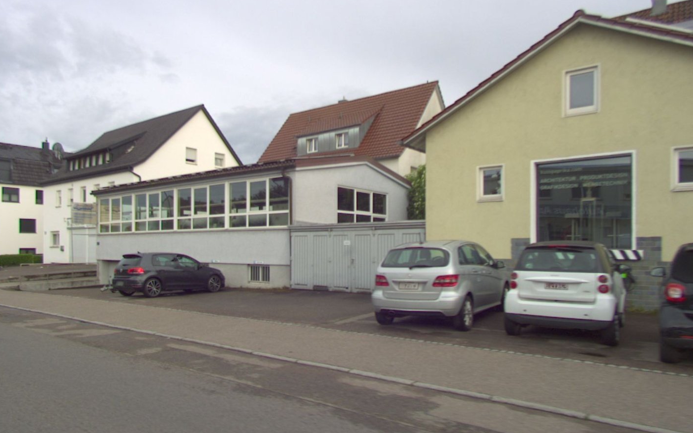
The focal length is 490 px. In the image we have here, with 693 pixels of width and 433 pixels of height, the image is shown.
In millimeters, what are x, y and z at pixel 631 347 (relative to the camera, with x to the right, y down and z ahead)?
(4129, 1875, 7570)

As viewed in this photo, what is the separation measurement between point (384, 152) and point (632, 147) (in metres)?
18.3

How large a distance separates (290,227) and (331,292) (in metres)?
2.70

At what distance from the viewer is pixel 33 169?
45840 mm

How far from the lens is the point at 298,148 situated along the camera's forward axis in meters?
33.7

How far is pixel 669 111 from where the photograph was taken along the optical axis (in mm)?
11040

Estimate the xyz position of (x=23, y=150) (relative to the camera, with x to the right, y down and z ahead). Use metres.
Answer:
(-34.81, -7.02, 50.07)

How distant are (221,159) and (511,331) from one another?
3395 cm

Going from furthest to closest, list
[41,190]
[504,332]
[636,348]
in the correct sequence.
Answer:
[41,190]
[504,332]
[636,348]

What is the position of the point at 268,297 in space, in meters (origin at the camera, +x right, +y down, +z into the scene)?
(-2.55, 2.57, 15.64)

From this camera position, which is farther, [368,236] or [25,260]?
[25,260]

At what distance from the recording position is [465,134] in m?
13.4

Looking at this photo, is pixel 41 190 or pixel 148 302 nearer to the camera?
pixel 148 302

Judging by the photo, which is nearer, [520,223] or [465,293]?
[465,293]

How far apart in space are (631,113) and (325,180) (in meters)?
10.1

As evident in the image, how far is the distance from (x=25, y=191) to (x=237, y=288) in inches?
1472

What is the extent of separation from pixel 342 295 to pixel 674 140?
8986mm

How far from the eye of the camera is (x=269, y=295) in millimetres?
16178

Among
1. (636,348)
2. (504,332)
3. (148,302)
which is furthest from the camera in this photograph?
(148,302)

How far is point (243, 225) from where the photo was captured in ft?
61.9

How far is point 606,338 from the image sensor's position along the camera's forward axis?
7.63 m

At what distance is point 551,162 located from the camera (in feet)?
40.8

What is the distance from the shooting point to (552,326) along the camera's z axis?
26.2 ft
